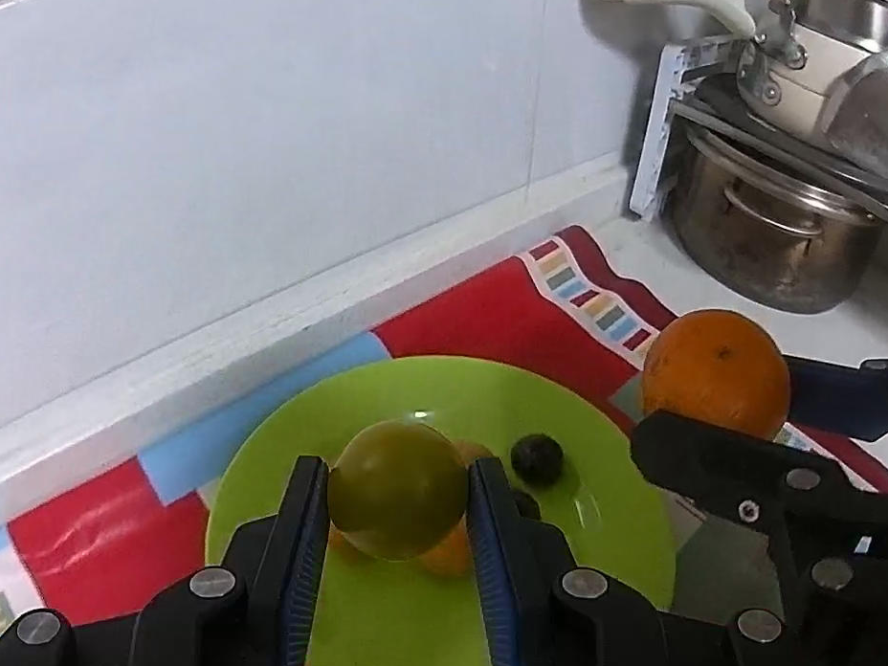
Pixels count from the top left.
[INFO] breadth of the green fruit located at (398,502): 2.8 cm
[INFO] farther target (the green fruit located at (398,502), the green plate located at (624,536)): the green plate
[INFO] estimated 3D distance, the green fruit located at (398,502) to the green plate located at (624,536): 19.3 cm
